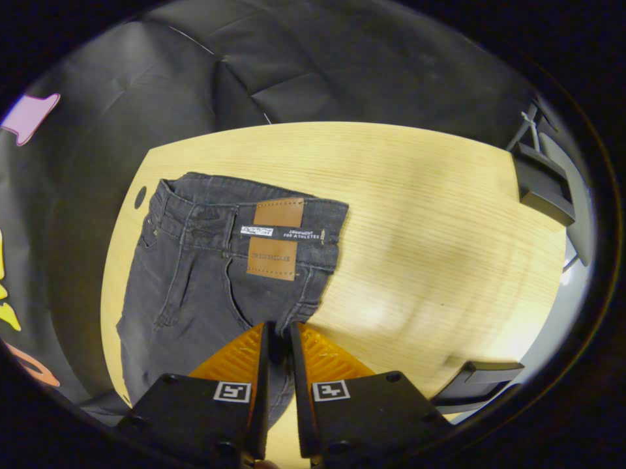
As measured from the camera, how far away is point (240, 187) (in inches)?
7.50

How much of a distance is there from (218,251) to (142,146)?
0.52m

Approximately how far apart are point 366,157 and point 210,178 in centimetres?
16.7

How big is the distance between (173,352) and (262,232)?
0.19 m

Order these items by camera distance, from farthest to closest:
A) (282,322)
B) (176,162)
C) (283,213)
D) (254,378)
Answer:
(176,162)
(283,213)
(282,322)
(254,378)

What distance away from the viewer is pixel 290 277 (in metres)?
0.15

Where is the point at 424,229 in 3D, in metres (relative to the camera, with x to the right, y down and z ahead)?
(0.076, -0.004, 0.129)

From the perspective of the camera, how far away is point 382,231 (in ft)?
0.46

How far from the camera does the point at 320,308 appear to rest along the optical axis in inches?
5.51

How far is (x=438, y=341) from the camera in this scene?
103 millimetres

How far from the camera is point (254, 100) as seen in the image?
0.62 metres

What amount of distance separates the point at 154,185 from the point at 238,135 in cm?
21.9

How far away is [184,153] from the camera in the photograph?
28.4cm

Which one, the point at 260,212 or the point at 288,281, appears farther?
the point at 260,212

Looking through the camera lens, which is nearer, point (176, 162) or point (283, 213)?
point (283, 213)

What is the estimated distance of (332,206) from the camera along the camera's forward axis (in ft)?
0.50

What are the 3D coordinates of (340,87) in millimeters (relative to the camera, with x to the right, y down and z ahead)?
(125, -582, 564)
